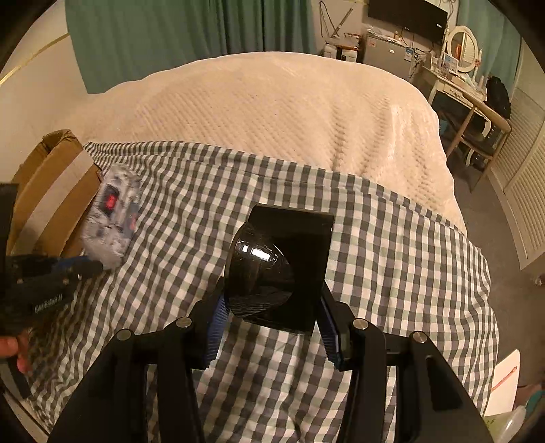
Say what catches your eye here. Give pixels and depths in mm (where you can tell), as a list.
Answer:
- pack (111, 216)
- glossy dome (273, 269): 104 mm
- box (51, 191)

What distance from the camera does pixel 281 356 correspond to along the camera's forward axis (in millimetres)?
138

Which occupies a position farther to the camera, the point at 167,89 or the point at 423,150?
the point at 167,89

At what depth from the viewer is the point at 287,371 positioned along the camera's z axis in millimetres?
131

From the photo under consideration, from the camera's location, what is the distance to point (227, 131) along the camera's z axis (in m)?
0.267

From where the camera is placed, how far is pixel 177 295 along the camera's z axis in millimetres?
173

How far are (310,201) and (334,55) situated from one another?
131.6cm

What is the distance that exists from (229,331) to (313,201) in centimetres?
14.1

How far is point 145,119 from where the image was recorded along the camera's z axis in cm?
29.1

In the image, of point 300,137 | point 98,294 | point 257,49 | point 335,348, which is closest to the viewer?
point 335,348

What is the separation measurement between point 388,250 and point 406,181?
0.331 ft

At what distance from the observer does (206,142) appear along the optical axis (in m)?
0.263

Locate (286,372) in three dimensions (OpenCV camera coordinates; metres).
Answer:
(0.012, 0.110, 0.130)

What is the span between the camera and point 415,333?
6.1 centimetres

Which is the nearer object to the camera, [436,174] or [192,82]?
[436,174]

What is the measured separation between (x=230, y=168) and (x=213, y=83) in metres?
0.221

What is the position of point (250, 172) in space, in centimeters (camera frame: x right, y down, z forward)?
(-2.1, -6.0, 22.6)

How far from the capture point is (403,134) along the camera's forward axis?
0.233 metres
